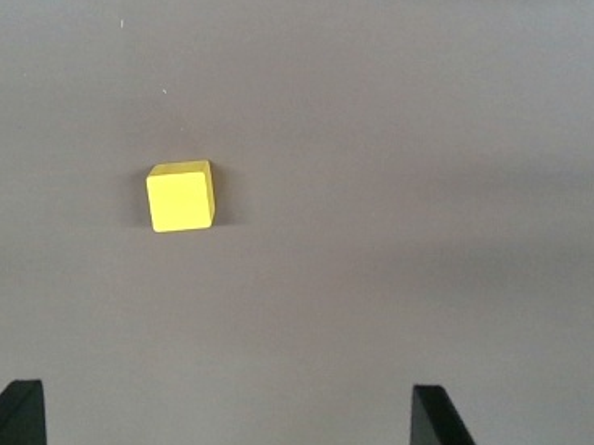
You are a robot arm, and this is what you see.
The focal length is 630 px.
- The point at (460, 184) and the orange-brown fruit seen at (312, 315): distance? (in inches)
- not found
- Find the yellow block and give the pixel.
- (183, 197)
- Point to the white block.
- no white block in this image
